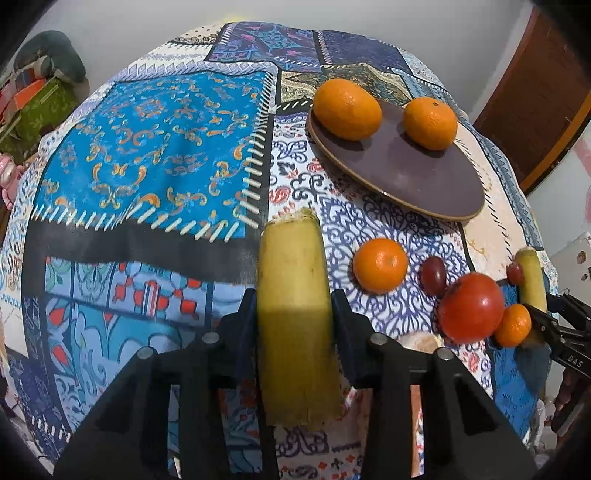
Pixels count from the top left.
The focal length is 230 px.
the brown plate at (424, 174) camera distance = 18.9 centimeters
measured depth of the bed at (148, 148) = 14.6 centimeters
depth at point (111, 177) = 12.9 centimeters
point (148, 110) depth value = 15.9 centimeters
